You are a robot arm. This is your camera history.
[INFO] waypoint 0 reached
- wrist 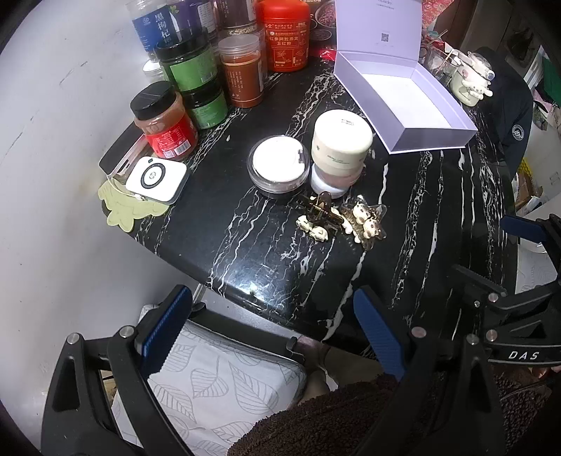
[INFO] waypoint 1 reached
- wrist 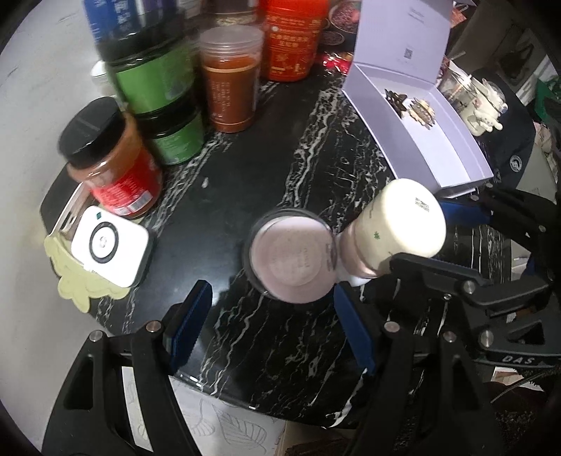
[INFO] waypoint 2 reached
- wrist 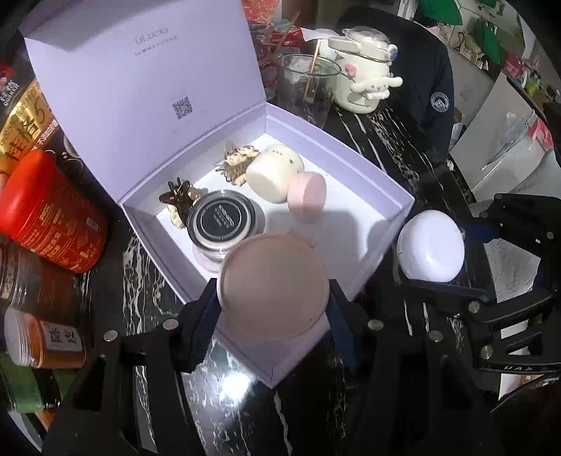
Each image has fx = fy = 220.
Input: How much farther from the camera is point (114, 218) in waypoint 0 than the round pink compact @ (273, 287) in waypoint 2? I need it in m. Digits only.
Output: 0.153
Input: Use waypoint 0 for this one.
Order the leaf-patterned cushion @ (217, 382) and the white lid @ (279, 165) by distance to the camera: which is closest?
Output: white lid
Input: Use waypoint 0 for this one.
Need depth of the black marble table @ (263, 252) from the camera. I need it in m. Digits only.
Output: 0.239
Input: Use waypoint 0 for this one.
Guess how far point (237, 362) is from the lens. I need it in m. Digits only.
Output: 0.442
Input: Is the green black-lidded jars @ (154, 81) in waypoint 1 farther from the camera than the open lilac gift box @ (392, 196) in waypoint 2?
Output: no
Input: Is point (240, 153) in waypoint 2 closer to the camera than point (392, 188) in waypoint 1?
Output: no
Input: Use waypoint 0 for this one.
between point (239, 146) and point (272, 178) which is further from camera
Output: point (239, 146)
